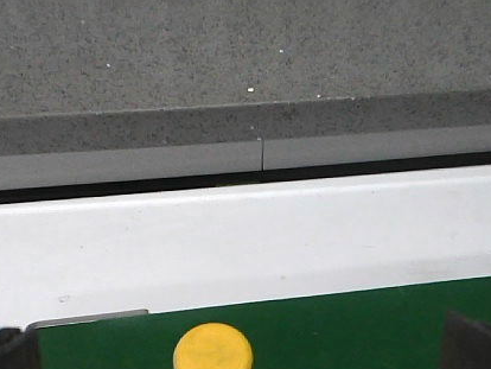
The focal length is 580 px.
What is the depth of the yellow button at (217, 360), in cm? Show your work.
Actual span ≈ 3.7 cm
Edge pixels: (173, 360), (252, 360)
Span in pixels = 252 - 173 = 79 px
Distance from the camera = focal length · actual span / span in pixels = 580 · 3.7 / 79 = 27.2 cm
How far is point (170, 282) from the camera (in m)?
0.49
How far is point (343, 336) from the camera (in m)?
0.37
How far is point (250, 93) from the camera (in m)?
0.51
